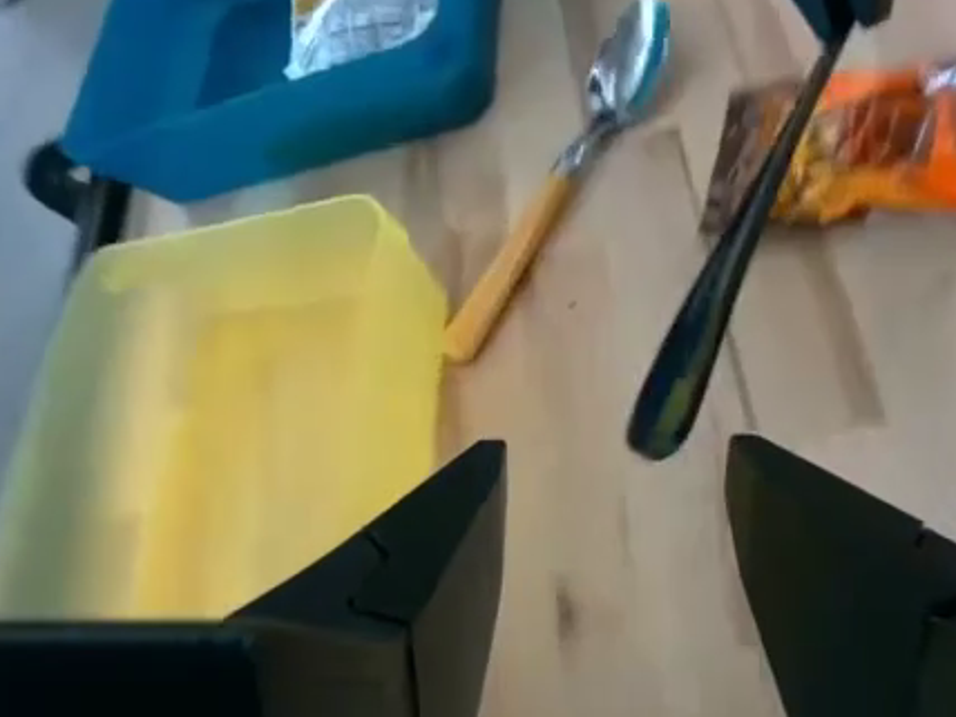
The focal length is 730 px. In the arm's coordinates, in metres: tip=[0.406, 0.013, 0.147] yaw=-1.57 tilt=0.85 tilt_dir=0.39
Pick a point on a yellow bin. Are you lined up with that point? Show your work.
Yellow bin: at (228, 429)
Where the gripper would land if lowered straight down: (774, 575)
Gap right in the image ≈ -0.262 m
Gap up in the image ≈ 0.083 m
Image right, in the arm's axes = (cos(yaw), sin(yaw)) = (cos(-1.57), sin(-1.57)) = (0.001, -1.000)
Image up, in the arm's axes = (-sin(yaw), cos(yaw)) = (1.000, 0.001)
Move = gap right · image right + gap up · image up = -0.262 · (0.001, -1.000) + 0.083 · (1.000, 0.001) = (0.083, 0.262) m
Goal = tip + move = (0.406, 0.013) + (0.083, 0.262) = (0.489, 0.275) m
Distance to move = √(0.083² + 0.262²) = 0.275 m
Lined up (within 0.02 m)? 0.275 ≥ 0.02, so no
